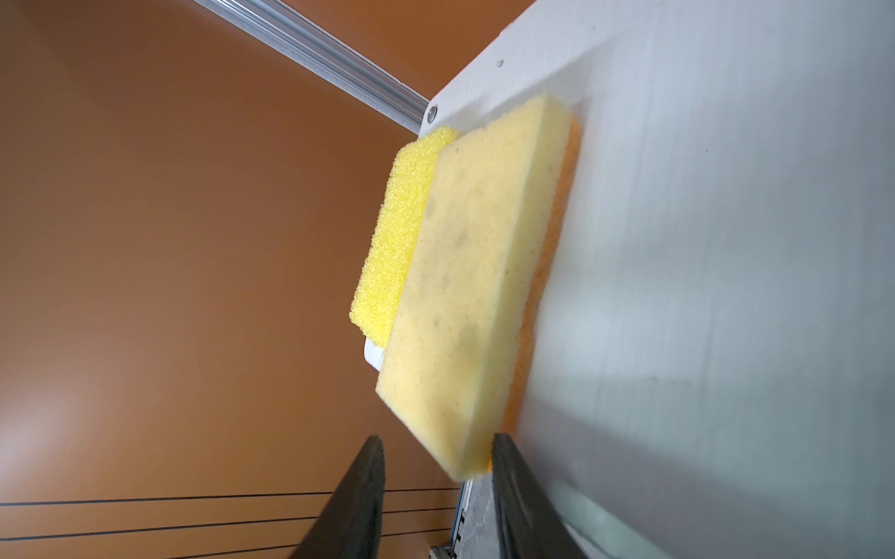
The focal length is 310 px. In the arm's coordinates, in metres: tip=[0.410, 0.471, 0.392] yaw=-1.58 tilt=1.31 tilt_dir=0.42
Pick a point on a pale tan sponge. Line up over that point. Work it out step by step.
Pale tan sponge: at (458, 352)
Where the gripper would land: (456, 451)
Error right in the picture ≈ 0.005 m
Error up in the picture ≈ 0.029 m
Picture right, in the arm's axes = (cos(yaw), sin(yaw)) = (cos(-1.58), sin(-1.58)) = (-0.009, -1.000)
Picture up, in the arm's axes = (-sin(yaw), cos(yaw)) = (1.000, -0.009)
Move = error right · picture right + error up · picture up = 0.005 · (-0.009, -1.000) + 0.029 · (1.000, -0.009) = (0.029, -0.005) m
New position = tip + move = (0.410, 0.471) + (0.029, -0.005) = (0.439, 0.466) m
Length of the move = √(0.029² + (-0.005)²) = 0.029 m
Lined up before the move (within 0.02 m)? 0.029 ≥ 0.02, so no
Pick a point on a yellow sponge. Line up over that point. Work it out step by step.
Yellow sponge: at (377, 296)
Where the gripper would land: (456, 451)
Error right in the picture ≈ -0.067 m
Error up in the picture ≈ 0.084 m
Picture right, in the arm's axes = (cos(yaw), sin(yaw)) = (cos(-1.58), sin(-1.58)) = (-0.009, -1.000)
Picture up, in the arm's axes = (-sin(yaw), cos(yaw)) = (1.000, -0.009)
Move = error right · picture right + error up · picture up = -0.067 · (-0.009, -1.000) + 0.084 · (1.000, -0.009) = (0.085, 0.066) m
New position = tip + move = (0.410, 0.471) + (0.085, 0.066) = (0.495, 0.537) m
Length of the move = √(0.085² + 0.066²) = 0.108 m
Lined up before the move (within 0.02 m)? 0.108 ≥ 0.02, so no
